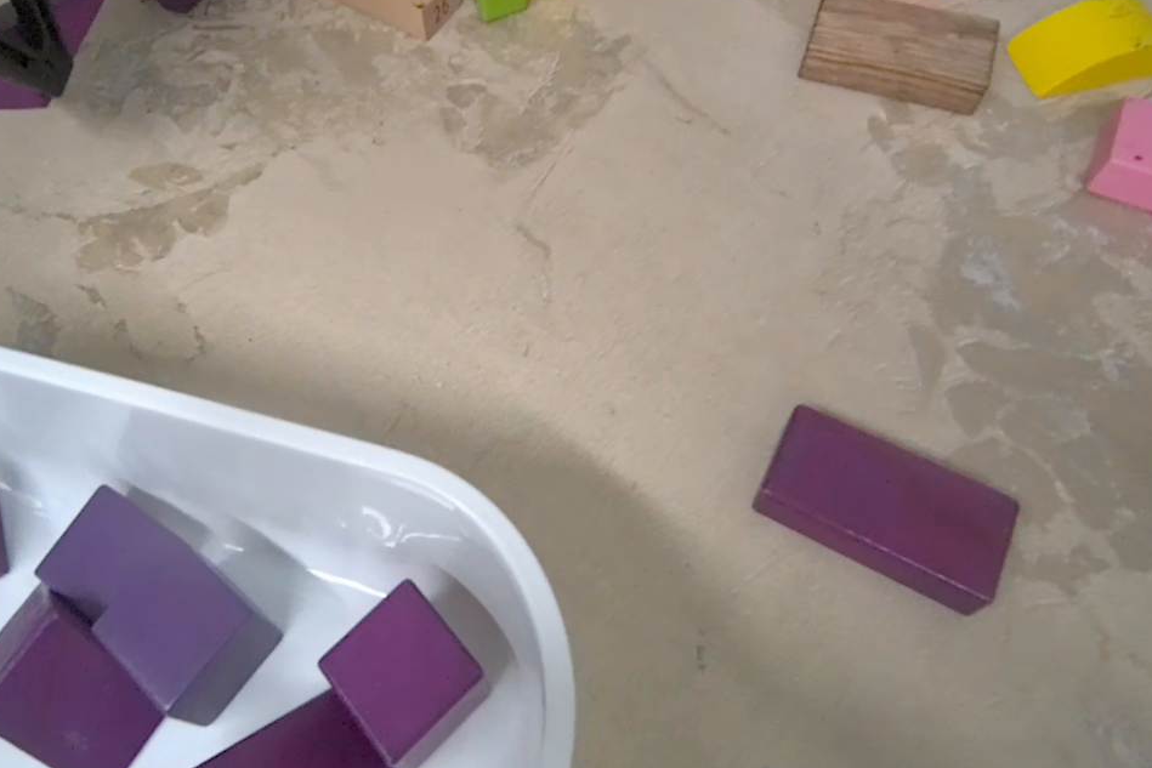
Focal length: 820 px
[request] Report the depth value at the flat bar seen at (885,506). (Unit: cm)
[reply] Approximately 21.8cm.
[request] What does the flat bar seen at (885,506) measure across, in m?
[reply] Approximately 0.032m.
